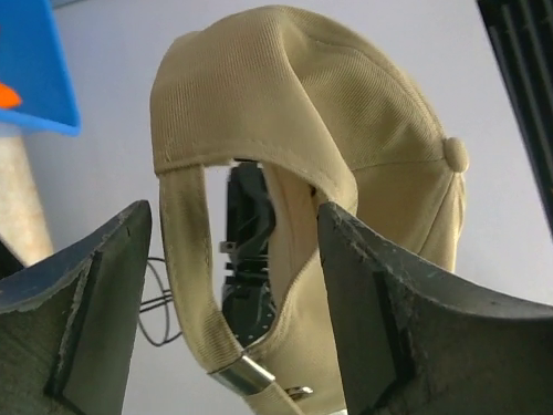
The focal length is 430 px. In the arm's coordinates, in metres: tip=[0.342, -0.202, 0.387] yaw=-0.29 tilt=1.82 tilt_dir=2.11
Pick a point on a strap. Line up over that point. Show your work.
Strap: pixel (210, 340)
Where the gripper would land: (188, 227)
Gap right in the image ≈ 0.042 m
Gap up in the image ≈ 0.008 m (as if seen from straight overhead; perspective puts the point's pixel below the landing spot)
Image right, in the arm's axes = (cos(yaw), sin(yaw)) = (cos(-0.29), sin(-0.29)) = (0.958, -0.286)
Image up, in the arm's axes = (-sin(yaw), cos(yaw)) = (0.286, 0.958)
Move = gap right · image right + gap up · image up = 0.042 · (0.958, -0.286) + 0.008 · (0.286, 0.958) = (0.043, -0.004) m
Target = tip + move = (0.342, -0.202) + (0.043, -0.004) = (0.385, -0.206) m
Length of the move = √(0.043² + (-0.004)²) = 0.043 m
Lined up already (within 0.02 m)? 0.043 ≥ 0.02, so no
